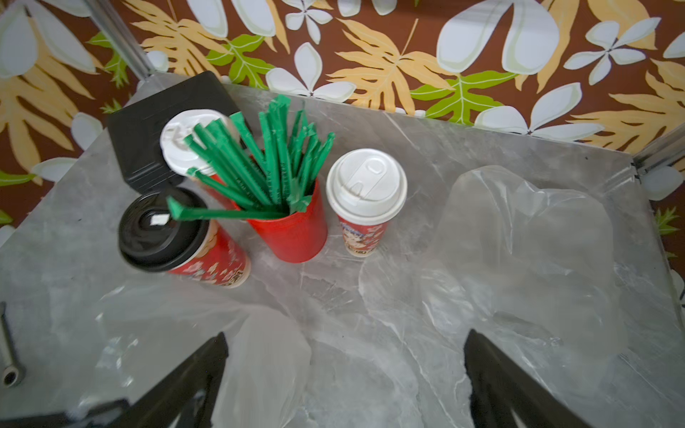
between the tall red printed paper cup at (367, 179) and the black lid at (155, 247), the one closer to the fingertips is the tall red printed paper cup.
In the photo, the tall red printed paper cup appears, relative to the straw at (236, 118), more to the right.
In this shot, the vertical image direction of the black lid with respect to the straw is down.
